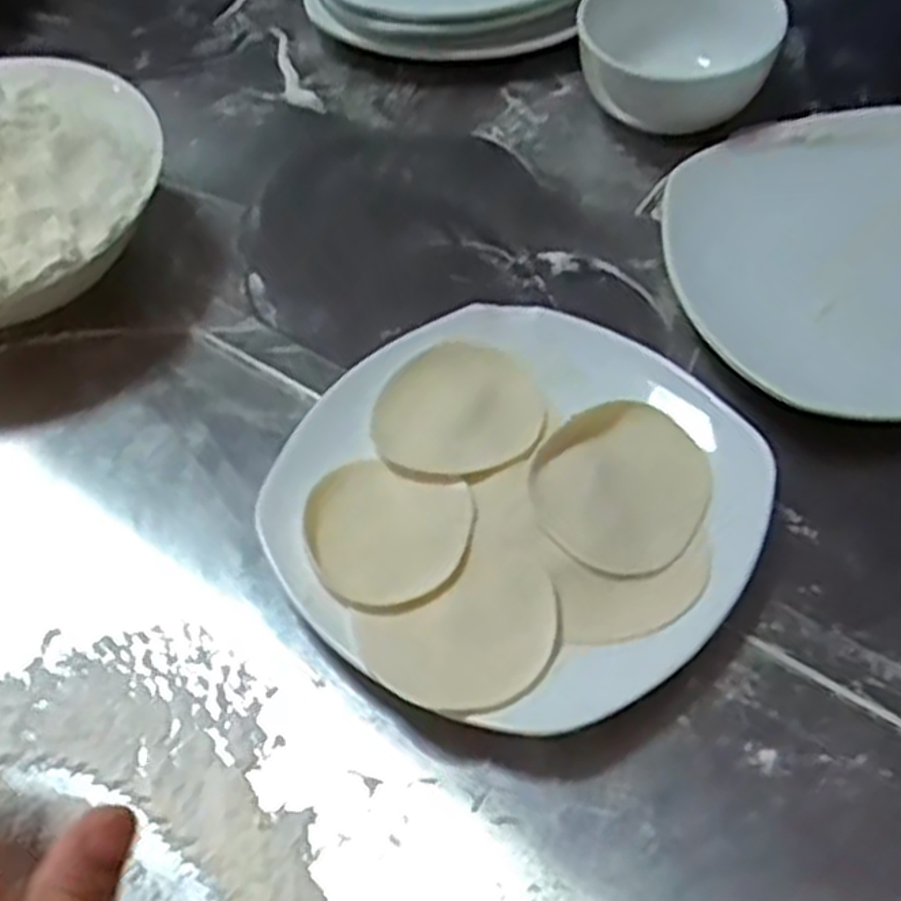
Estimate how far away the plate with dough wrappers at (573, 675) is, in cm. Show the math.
Endpoints: (313, 405), (714, 633)
Real span ≈ 18.4 cm
Apparent span = √((714 − 313)² + (633 − 405)²) = 461 px
Focal length ≈ 1010 px
Distance = focal length × real span / apparent span = 1010 × 18.4 / 461 = 40.3 cm
